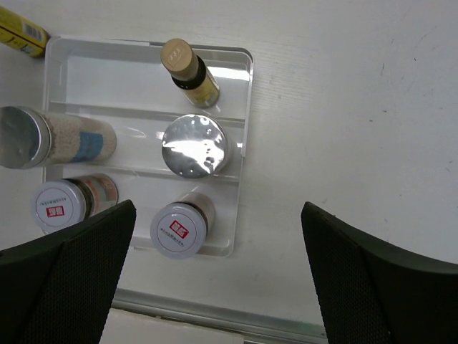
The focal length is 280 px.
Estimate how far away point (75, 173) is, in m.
0.409
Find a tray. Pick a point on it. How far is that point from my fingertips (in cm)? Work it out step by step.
Where the fingertips would meet: at (217, 207), depth ≈ 14.9 cm
Tray: at (113, 82), depth ≈ 39.3 cm
Ahead = object depth - fingertip depth = 39.3 - 14.9 = 24.4 cm
Right of the fingertips ≈ -15.7 cm
Down from the fingertips ≈ -14.9 cm
Total distance = √(ahead² + right² + down²) = √(24.4² + (-15.7)² + (-14.9)²) = 32.6 cm
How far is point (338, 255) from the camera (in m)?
0.097
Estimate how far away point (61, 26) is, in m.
0.400
